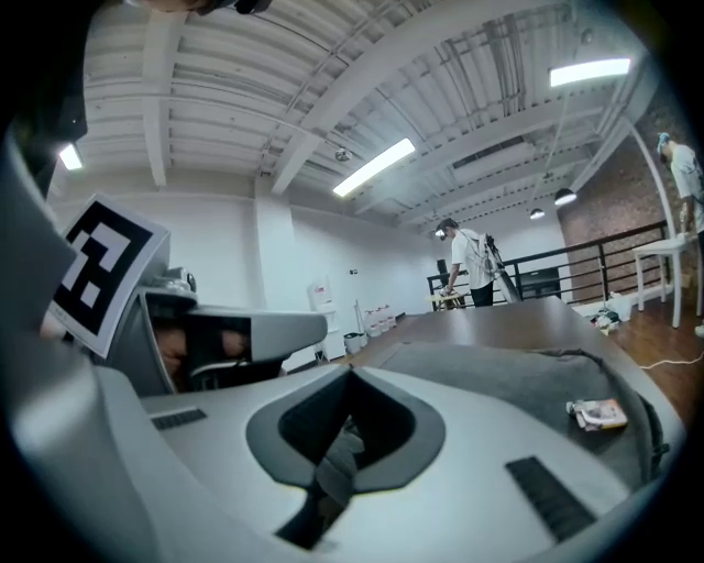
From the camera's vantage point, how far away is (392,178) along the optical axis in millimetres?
3028

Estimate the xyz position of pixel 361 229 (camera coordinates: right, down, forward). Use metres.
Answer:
(0.255, -1.235, 4.016)

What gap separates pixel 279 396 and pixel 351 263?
3.585 metres

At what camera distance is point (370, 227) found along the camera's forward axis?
167.33 inches

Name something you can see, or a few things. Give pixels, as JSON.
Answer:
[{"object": "bag", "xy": [518, 374]}]

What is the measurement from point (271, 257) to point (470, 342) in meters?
2.449

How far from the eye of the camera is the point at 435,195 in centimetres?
414.5

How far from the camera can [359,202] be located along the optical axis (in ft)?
12.168

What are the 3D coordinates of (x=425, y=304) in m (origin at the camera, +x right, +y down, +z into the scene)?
(2.590, 0.891, 5.454)

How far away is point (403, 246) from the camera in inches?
203.14

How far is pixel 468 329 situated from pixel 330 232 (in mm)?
3134

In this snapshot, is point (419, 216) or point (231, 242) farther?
point (419, 216)

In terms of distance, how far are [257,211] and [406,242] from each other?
4566 millimetres

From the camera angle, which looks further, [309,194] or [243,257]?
[309,194]

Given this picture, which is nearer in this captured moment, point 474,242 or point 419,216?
point 474,242

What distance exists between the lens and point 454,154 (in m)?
2.112

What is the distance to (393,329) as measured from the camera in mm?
3714

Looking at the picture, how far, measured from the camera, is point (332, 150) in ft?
7.142
